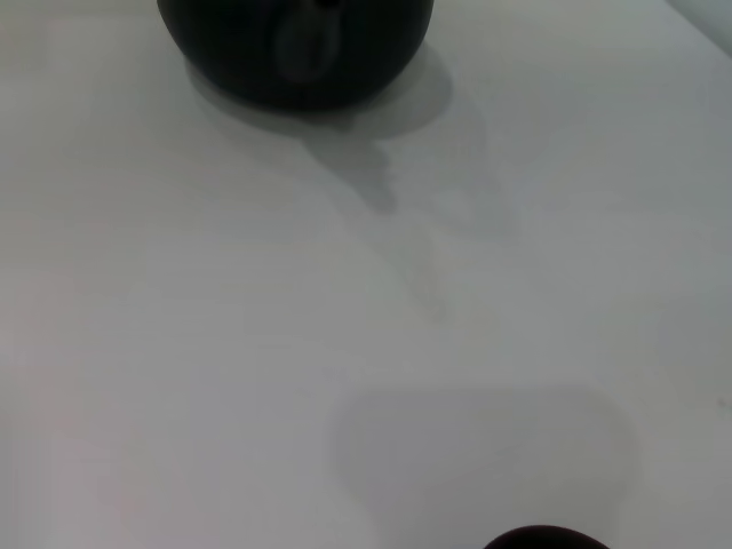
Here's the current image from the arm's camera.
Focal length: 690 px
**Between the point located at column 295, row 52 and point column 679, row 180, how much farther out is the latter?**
6.4 centimetres

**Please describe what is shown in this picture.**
The picture shows a pale, smooth surface with a rounded black object partly visible at the top, the curved edge of another dark object at the bottom, and soft grey shadows between them.

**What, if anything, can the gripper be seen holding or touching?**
The gripper cannot be seen holding or touching anything.

